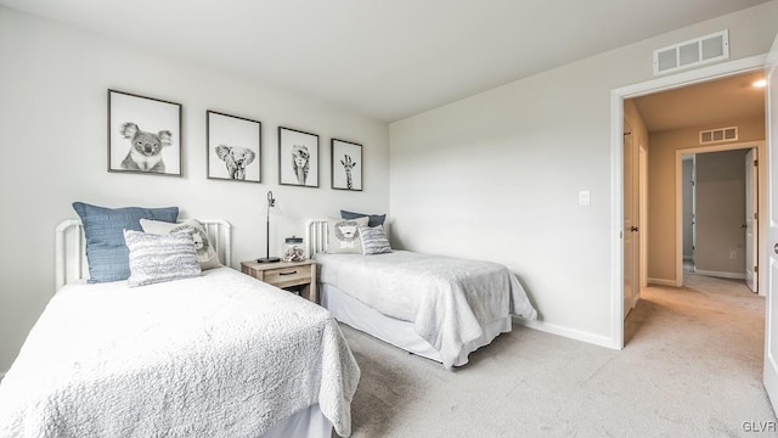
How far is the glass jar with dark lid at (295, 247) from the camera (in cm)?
317.8
